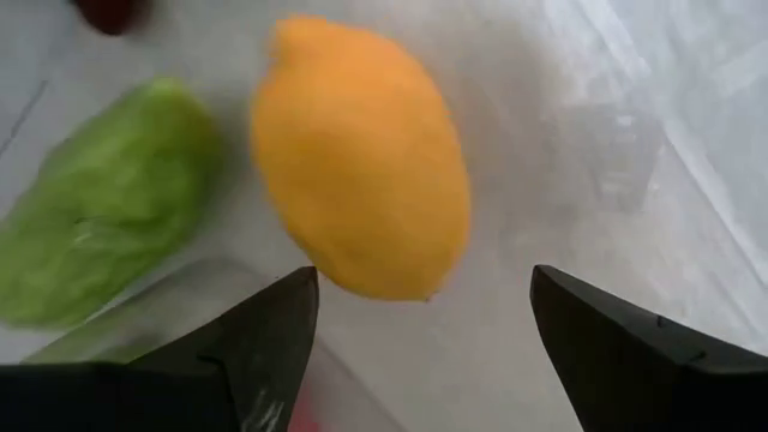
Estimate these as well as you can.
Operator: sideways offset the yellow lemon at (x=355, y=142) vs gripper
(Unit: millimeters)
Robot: Left by 19 millimeters.
